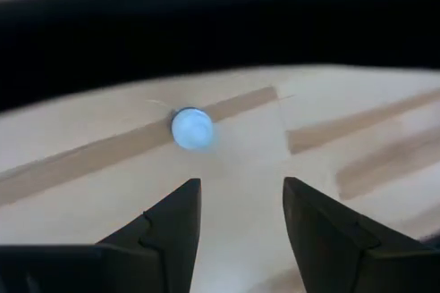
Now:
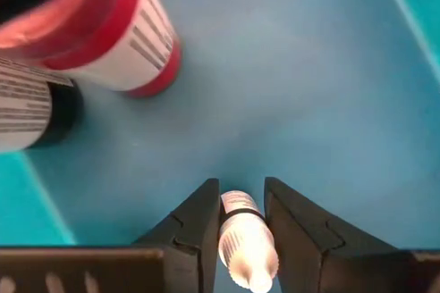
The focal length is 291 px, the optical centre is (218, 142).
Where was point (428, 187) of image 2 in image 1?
out of view
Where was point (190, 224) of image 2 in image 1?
on the gripper
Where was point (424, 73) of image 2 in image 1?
out of view
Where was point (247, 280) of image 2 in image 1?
out of view
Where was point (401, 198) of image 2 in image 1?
out of view
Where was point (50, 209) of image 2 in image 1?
out of view
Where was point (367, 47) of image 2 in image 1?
out of view
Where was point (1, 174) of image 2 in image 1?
out of view
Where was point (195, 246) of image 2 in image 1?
on the gripper
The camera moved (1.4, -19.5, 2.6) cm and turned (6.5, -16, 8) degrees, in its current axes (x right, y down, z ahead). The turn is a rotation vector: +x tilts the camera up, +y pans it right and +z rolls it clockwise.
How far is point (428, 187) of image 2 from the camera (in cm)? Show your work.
In image 1: out of view, so can't triangulate
Estimated depth ≈ 11.6 cm
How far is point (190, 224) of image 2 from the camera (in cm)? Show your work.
In image 1: it moves with the camera, so can't triangulate
Estimated depth ≈ 6.9 cm
